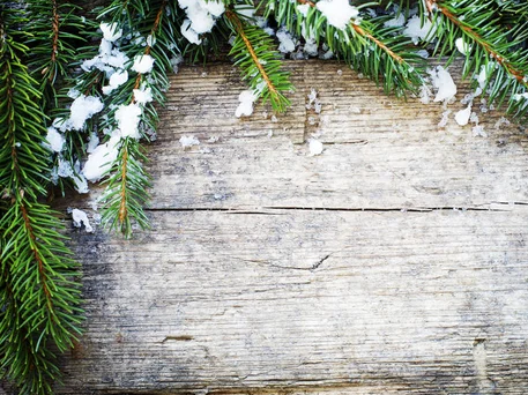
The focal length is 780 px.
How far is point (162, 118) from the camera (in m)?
0.547
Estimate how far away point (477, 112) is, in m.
0.546
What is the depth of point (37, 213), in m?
0.506
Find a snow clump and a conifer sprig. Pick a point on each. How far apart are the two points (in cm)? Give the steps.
Snow clump: at (198, 15), depth ≈ 51.7 cm
Conifer sprig: at (259, 61), depth ≈ 51.3 cm
Difference in the image plane ≈ 5.1 cm
Depth difference = 51.7 - 51.3 = 0.4 cm
Distance = √(difference in the image plane² + depth difference²) = √(5.1² + 0.4²) = 5.1 cm
